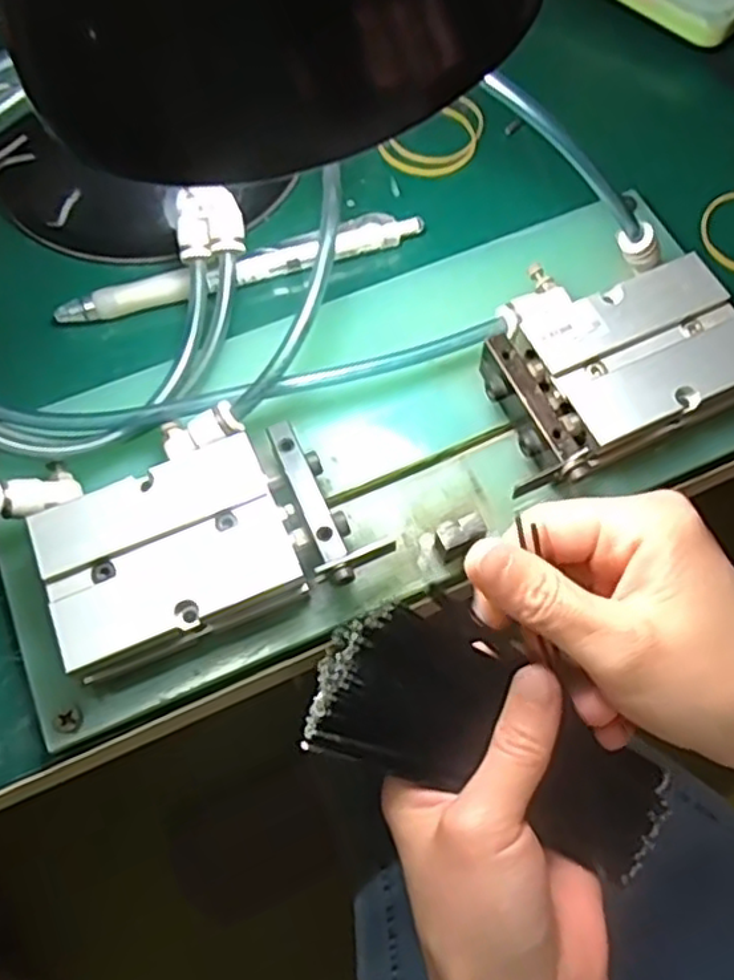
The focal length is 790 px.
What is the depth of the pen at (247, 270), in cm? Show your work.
Edges: (53, 317), (422, 221)
Physical size across the line of sight ≈ 15.2 cm
Apparent size = √((422 − 53)² + (317 − 221)²) = 381 px
Depth = focal length × physical size ÷ apparent size = 790 × 15.2 ÷ 381 = 31.5 cm
